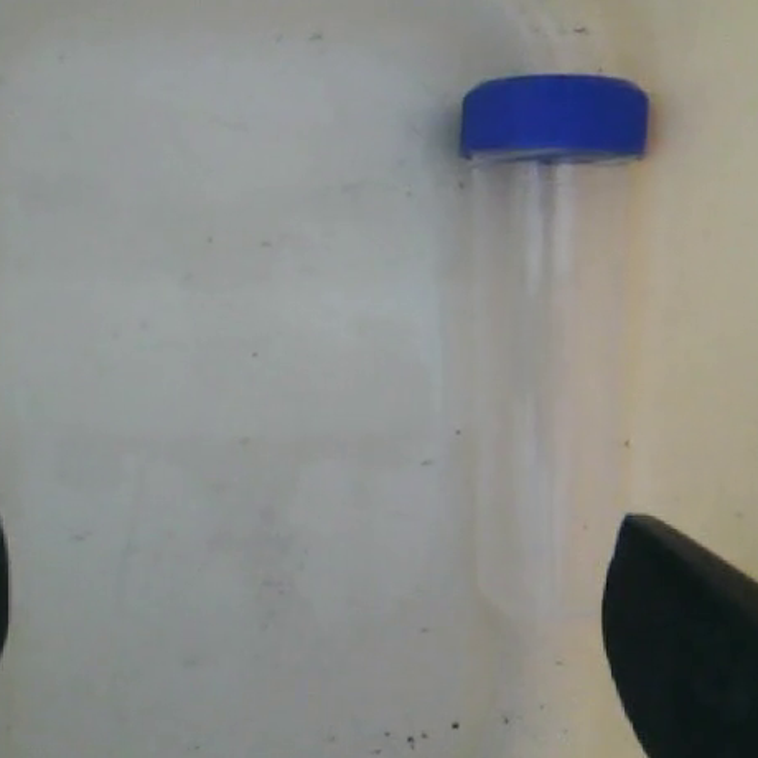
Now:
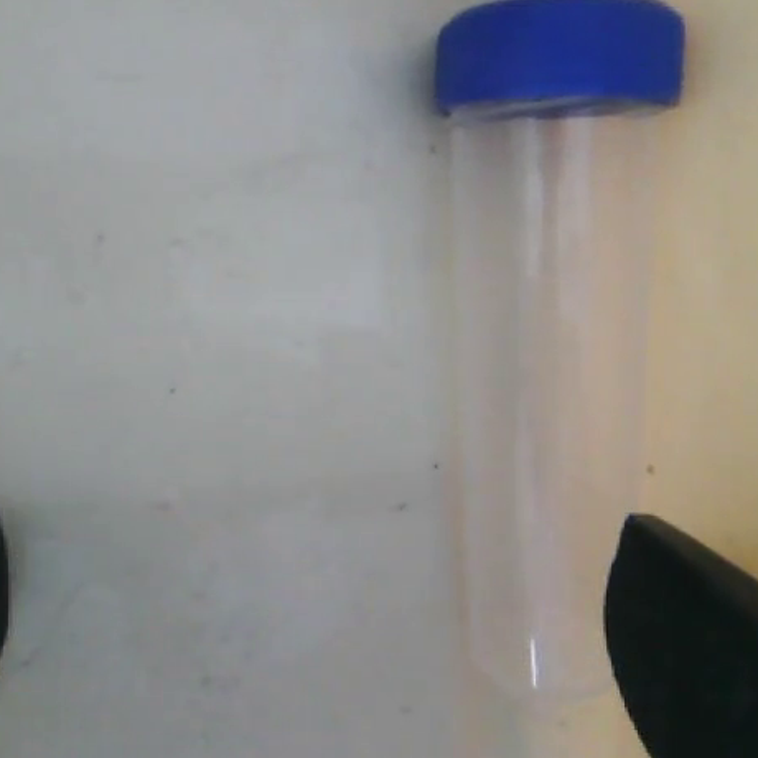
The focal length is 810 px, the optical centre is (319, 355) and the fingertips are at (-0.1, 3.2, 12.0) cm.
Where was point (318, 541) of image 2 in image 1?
[362, 482]
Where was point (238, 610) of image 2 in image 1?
[295, 530]
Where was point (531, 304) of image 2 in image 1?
[536, 309]
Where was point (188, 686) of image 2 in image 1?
[253, 587]
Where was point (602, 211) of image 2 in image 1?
[591, 237]
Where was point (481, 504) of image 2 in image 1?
[495, 464]
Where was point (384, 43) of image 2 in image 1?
[423, 101]
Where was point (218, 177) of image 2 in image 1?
[297, 199]
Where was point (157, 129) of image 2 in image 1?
[253, 164]
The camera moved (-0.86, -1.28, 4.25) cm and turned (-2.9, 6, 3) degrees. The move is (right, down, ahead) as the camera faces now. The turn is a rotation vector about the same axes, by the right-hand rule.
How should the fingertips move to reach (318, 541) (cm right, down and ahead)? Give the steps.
In image 1: (362, 482)
Lens distortion: small
Without the rotation = (362, 482) rotated by (2.9, -6, -3) degrees = (283, 440)
Disparity in y = 440 - 541 = -101 px
Pixels from centre = 440 - 355 = 85 px
Depth = (focal length · move down - pixels from centre · move ahead) / disparity = (810 · (-1.28) - 85 · 4.25) / (-101) = (-1036.8 - 361.25) / (-101) = -1398.05 / (-101) = 13.8 cm
Right of the camera = (x - centre x) · depth / focal length = (318 - 319) · 13.8 / 810 = 0.0 cm
Down from the camera = (y - centre y) · depth / focal length = (541 - 355) · 13.8 / 810 = 3.2 cm
From the fingertips = (right, down, depth) - fingertips = (0.0, 3.2, 13.8) - (-0.1, 3.2, 12.0) = (0.1, 0.0, 1.8) cm
Would the fingertips close on that exact spot? no
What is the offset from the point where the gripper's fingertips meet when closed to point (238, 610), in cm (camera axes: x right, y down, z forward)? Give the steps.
In image 1: (295, 530)
Lens distortion: small
Without the rotation = (295, 530) rotated by (2.9, -6, -3) degrees = (218, 492)
Disparity in y = 492 - 610 = -118 px
Pixels from centre = 492 - 355 = 137 px
Depth = (focal length · move down - pixels from centre · move ahead) / disparity = (810 · (-1.28) - 137 · 4.25) / (-118) = (-1036.8 - 582.25) / (-118) = -1619.05 / (-118) = 13.7 cm
Right of the camera = (x - centre x) · depth / focal length = (238 - 319) · 13.7 / 810 = -1.4 cm
Down from the camera = (y - centre y) · depth / focal length = (610 - 355) · 13.7 / 810 = 4.3 cm
From the fingertips = (right, down, depth) - fingertips = (-1.4, 4.3, 13.7) - (-0.1, 3.2, 12.0) = (-1.3, 1.1, 1.7) cm
Would the fingertips close on that exact spot? maybe
